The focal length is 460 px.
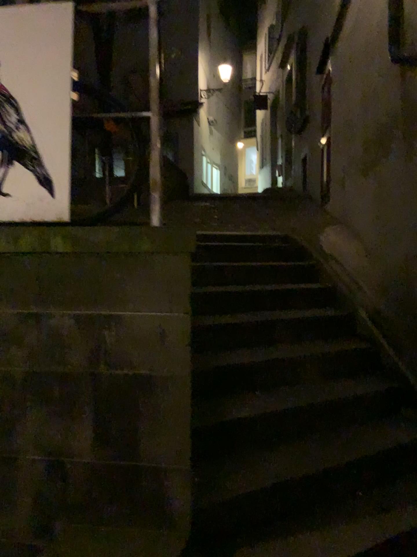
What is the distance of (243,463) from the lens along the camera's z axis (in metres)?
2.21

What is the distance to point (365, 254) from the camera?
13.2 feet

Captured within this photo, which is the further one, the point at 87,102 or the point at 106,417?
the point at 87,102

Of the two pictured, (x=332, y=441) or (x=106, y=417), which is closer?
(x=106, y=417)

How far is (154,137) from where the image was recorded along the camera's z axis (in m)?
1.89

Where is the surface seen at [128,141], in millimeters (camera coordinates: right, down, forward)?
(-356, -586, 2070)

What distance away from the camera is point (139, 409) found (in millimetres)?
1802

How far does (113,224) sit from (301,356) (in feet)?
6.02

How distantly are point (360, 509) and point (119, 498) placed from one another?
1.13 m

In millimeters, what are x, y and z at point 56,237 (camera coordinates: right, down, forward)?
(-594, -138, 1815)

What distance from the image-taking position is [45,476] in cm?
187

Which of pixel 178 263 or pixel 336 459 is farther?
pixel 336 459

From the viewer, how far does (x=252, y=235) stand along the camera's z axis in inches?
188

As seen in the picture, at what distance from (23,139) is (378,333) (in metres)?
2.73

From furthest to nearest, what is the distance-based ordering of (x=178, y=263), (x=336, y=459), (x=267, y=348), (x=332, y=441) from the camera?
(x=267, y=348) → (x=332, y=441) → (x=336, y=459) → (x=178, y=263)

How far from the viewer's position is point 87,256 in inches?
71.1

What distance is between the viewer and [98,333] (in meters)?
1.81

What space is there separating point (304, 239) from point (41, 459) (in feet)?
11.8

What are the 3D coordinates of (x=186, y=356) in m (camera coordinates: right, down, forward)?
(-0.08, 0.33, 1.78)

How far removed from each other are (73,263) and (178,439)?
79 cm

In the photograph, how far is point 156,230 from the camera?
5.78 feet

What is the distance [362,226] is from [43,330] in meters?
3.07

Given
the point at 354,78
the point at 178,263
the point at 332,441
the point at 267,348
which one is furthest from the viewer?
the point at 354,78
